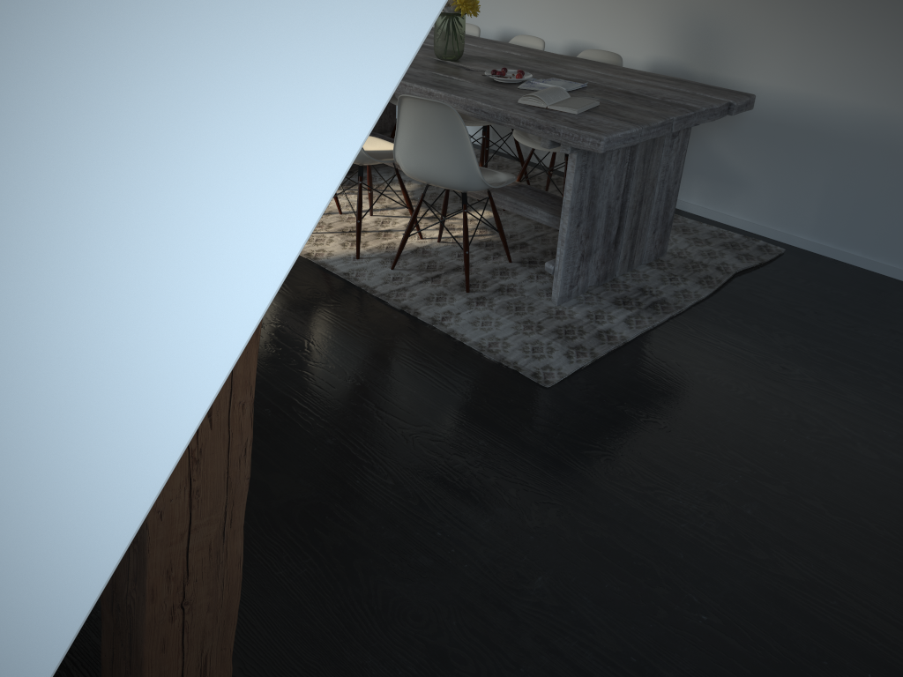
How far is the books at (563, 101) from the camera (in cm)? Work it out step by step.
Opposite edges: (529, 93), (597, 106)
Real size ≈ 26.5 cm
Size in pixels = √((597 - 529)² + (106 - 93)²) = 69 px
Focal length ≈ 780 px
Depth = focal length · real size / size in pixels = 780 · 26.5 / 69 = 299.6 cm
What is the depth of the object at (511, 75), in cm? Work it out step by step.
Opposite edges: (484, 72), (531, 78)
Real size ≈ 20.5 cm
Size in pixels = √((531 - 484)² + (78 - 72)²) = 47 px
Depth = focal length · real size / size in pixels = 780 · 20.5 / 47 = 340.2 cm
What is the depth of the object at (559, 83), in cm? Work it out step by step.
Opposite edges: (526, 81), (584, 87)
Real size ≈ 24.5 cm
Size in pixels = √((584 - 526)² + (87 - 81)²) = 58 px
Depth = focal length · real size / size in pixels = 780 · 24.5 / 58 = 329.5 cm
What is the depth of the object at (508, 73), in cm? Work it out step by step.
Opposite edges: (490, 71), (524, 75)
Real size ≈ 14.8 cm
Size in pixels = √((524 - 490)² + (75 - 71)²) = 34 px
Depth = focal length · real size / size in pixels = 780 · 14.8 / 34 = 339.5 cm
